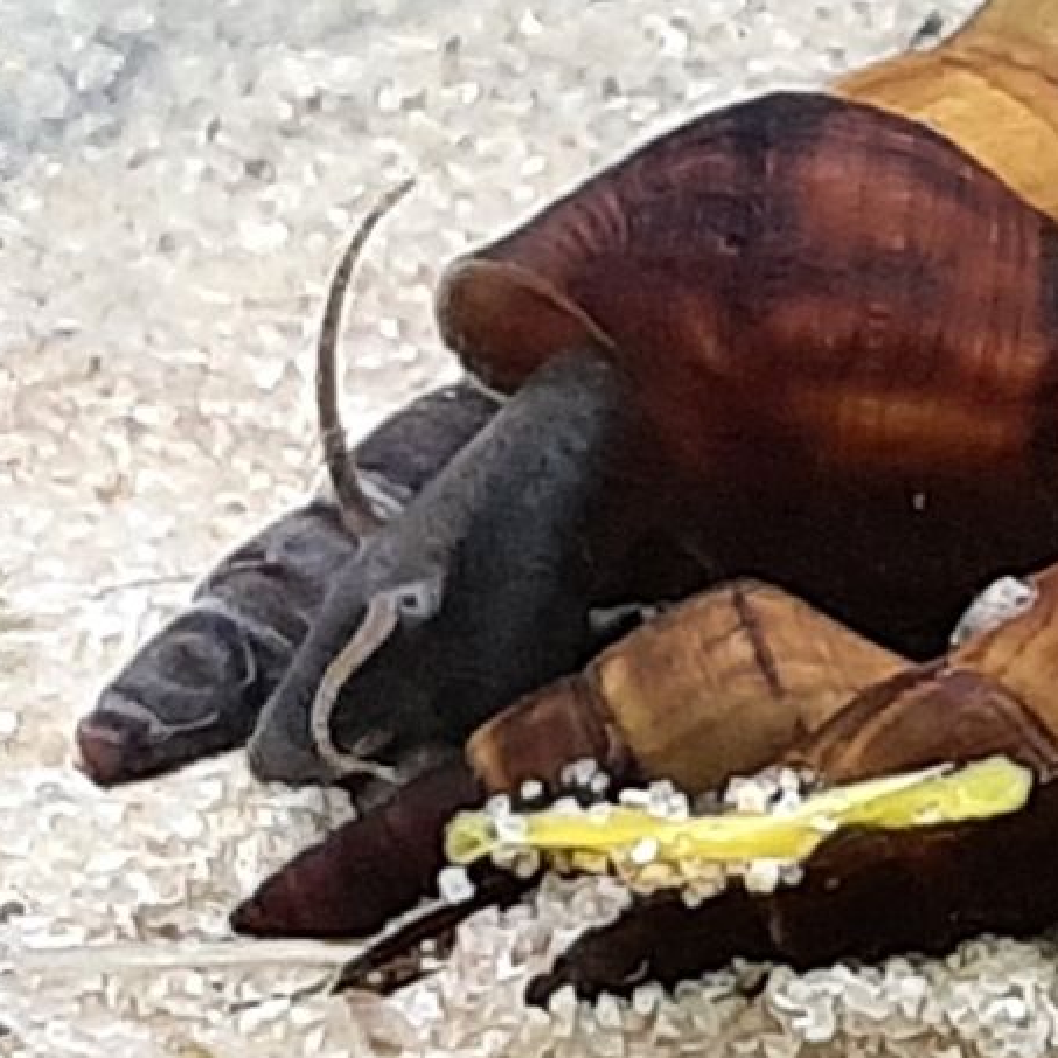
How long is the yellow flake of food at pixel (743, 830)? Reply in plain English. -> Best guess, 2.4 cm.
